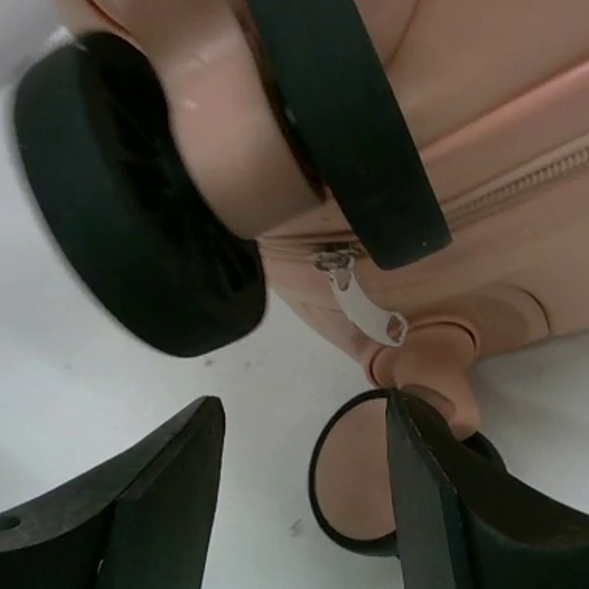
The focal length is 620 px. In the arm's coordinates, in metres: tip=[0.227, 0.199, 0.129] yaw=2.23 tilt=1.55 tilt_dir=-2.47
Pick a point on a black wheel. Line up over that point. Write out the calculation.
Black wheel: at (137, 199)
Where the gripper would land: (304, 407)
Error right in the image ~ 0.013 m, ignoring height (the point only appears left of the landing spot because of the viewpoint)
Error up in the image ~ -0.014 m, ignoring height (the point only appears above the landing spot because of the viewpoint)
Image right, in the arm's axes = (cos(yaw), sin(yaw)) = (cos(2.23), sin(2.23)) = (-0.612, 0.790)
Image up, in the arm's axes = (-sin(yaw), cos(yaw)) = (-0.790, -0.612)
Move = error right * image right + error up * image up = 0.013 * (-0.612, 0.790) + (-0.014) * (-0.790, -0.612) = (0.003, 0.019) m
Goal = tip + move = (0.227, 0.199) + (0.003, 0.019) = (0.230, 0.218) m
Length of the move = sqrt(0.003**2 + 0.019**2) = 0.019 m
Already lined up (within 0.02 m)? 0.019 < 0.02, so yes
